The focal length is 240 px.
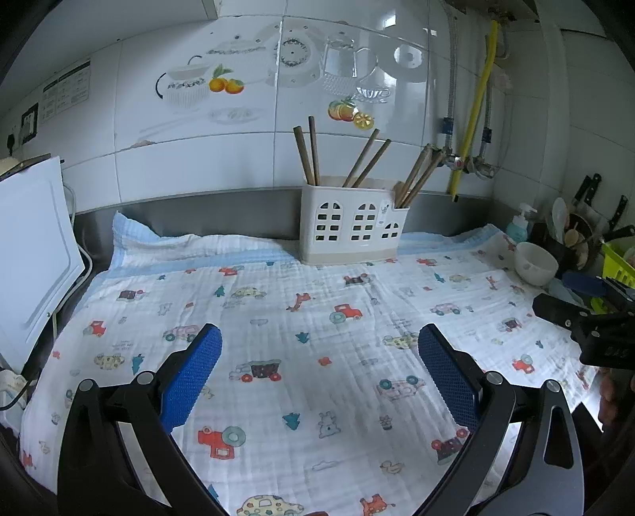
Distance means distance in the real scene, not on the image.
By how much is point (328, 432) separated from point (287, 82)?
514 mm

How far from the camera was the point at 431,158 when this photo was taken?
514 mm

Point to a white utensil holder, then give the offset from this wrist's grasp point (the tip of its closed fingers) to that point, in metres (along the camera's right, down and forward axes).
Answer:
(351, 222), offset (0.053, -0.092, 0.269)

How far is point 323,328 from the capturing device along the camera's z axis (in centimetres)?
29.7

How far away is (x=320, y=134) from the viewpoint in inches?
16.92

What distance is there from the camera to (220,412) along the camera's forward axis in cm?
18.3

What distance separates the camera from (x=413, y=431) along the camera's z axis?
177 millimetres

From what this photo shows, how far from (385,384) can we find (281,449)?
0.13m

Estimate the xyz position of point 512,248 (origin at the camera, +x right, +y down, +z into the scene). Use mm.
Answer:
(480, -21, 470)

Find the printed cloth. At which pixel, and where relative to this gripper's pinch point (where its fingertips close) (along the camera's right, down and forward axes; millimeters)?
(302, 318), offset (-23, 45, 180)

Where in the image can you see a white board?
(30,253)

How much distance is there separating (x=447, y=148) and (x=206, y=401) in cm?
63.2

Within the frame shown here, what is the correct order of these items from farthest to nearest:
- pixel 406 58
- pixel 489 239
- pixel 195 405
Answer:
pixel 489 239, pixel 406 58, pixel 195 405

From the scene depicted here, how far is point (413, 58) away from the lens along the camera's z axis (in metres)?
0.38

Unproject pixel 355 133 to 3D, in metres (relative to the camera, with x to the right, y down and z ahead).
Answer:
(0.071, -0.249, 0.444)

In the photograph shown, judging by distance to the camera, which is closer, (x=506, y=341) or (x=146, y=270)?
(x=506, y=341)

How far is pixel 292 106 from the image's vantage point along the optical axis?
38.9cm

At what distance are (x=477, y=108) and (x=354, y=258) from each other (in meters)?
0.47

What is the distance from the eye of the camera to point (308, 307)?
331 millimetres

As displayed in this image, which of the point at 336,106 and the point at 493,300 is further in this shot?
the point at 336,106
